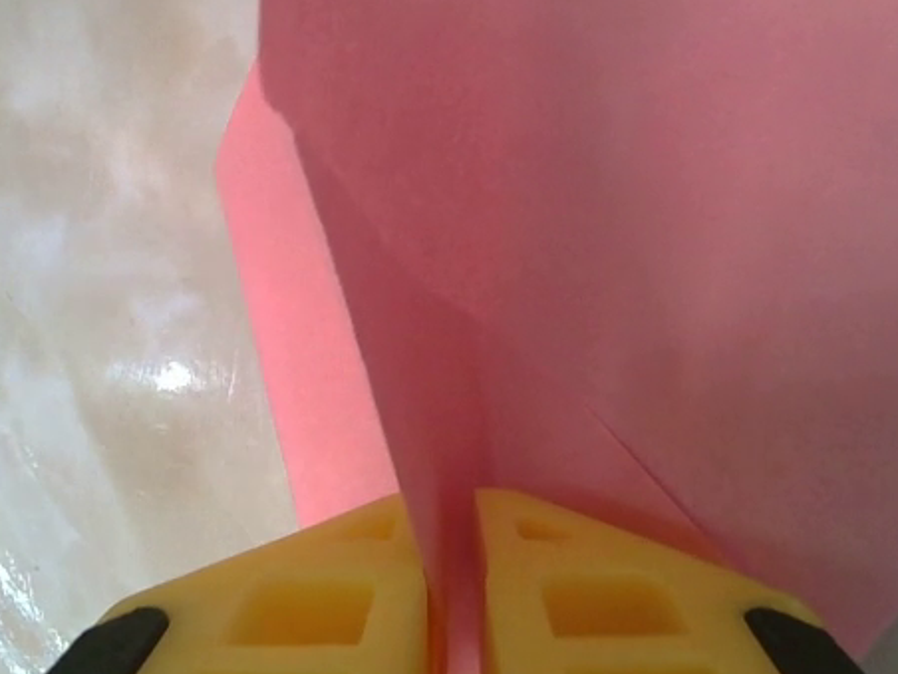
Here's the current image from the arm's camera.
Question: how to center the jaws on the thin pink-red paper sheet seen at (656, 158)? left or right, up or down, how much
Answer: 2.0 cm to the right and 4.4 cm up.

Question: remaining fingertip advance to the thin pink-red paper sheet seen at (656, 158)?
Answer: 0.7 cm.

